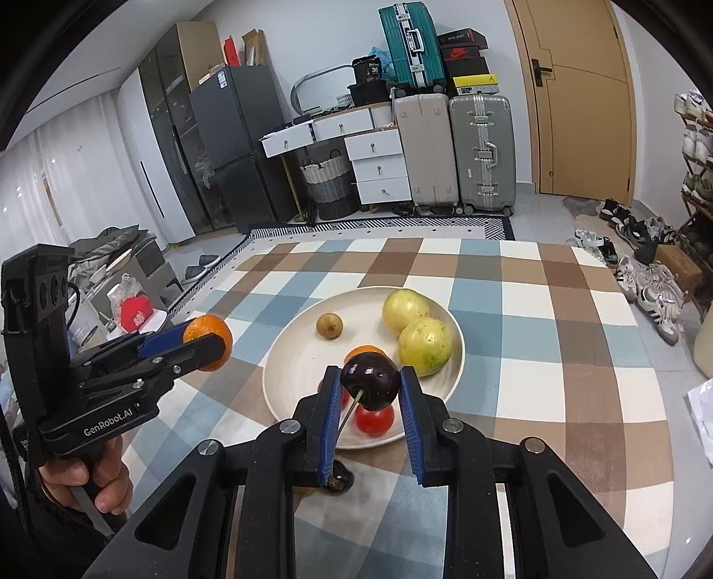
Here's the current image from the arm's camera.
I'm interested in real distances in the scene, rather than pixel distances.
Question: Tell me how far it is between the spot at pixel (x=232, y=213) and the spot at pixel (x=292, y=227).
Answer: 728 mm.

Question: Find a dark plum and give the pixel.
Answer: (x=370, y=385)

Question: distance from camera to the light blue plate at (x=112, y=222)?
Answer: Light blue plate not visible.

